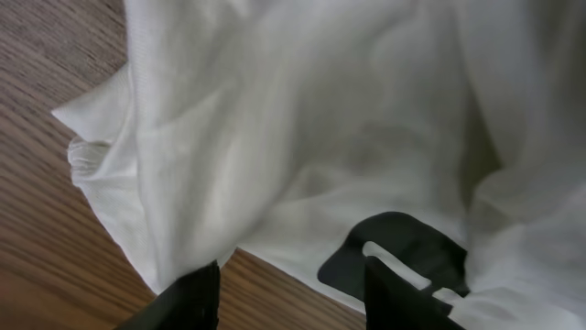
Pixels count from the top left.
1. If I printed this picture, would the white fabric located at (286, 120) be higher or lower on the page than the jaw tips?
higher
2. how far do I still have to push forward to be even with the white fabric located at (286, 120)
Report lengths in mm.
32 millimeters
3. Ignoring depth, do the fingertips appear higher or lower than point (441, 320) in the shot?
higher
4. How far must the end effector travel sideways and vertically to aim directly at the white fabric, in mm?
left by 2 millimeters; up by 40 millimeters
